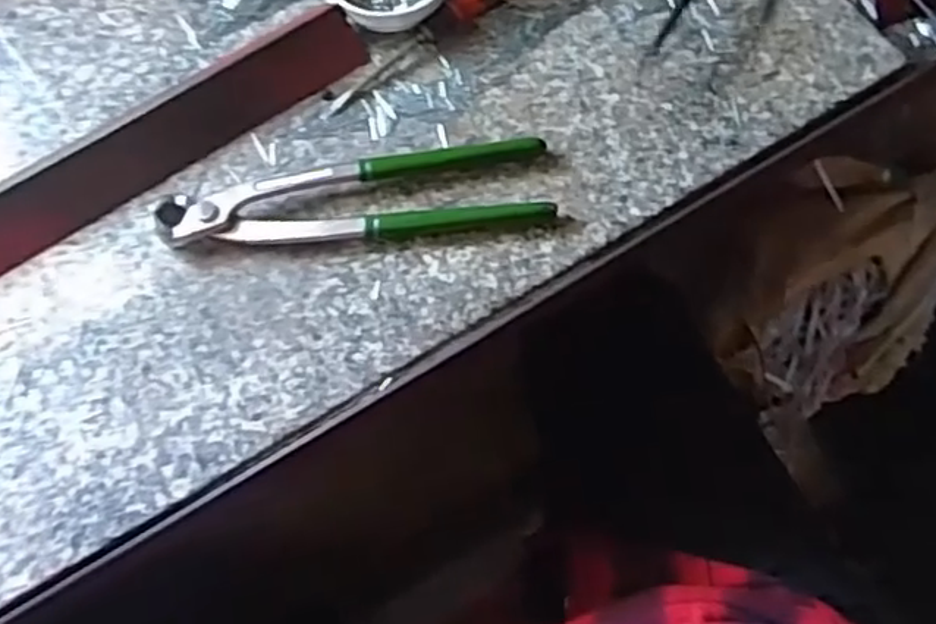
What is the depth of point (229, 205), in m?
0.462
